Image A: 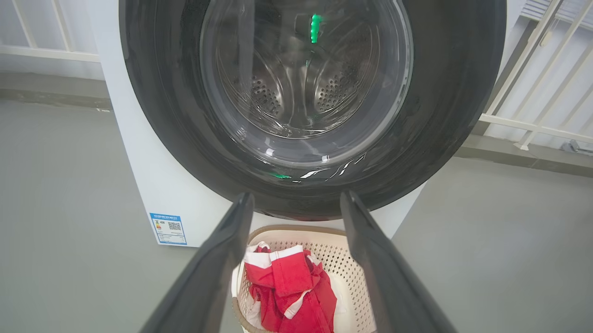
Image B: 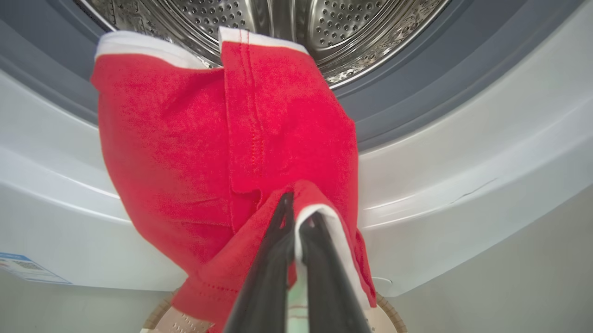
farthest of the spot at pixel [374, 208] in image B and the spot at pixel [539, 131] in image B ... spot at pixel [374, 208] in image B
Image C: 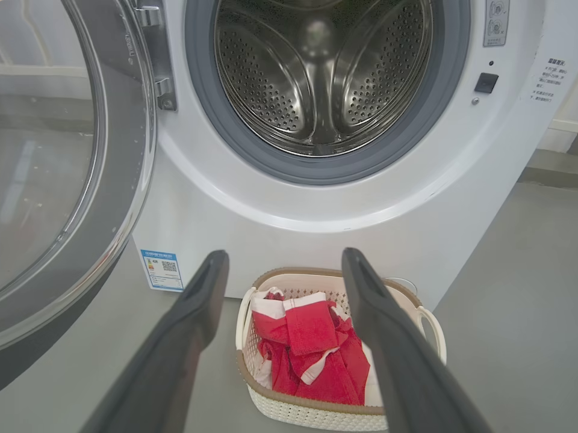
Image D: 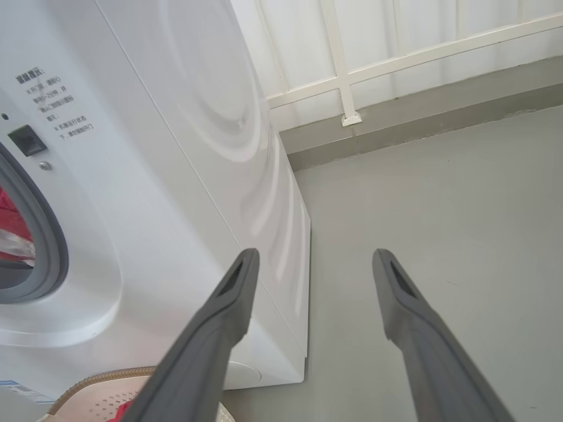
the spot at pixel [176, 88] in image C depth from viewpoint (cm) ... 40.8
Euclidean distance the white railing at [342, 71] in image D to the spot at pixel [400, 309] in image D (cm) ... 112.5
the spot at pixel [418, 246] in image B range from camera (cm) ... 25.1
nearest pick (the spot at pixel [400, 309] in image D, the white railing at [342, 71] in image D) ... spot at pixel [400, 309] in image D
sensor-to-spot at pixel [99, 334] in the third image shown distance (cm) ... 51.4
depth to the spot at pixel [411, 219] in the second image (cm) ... 22.1
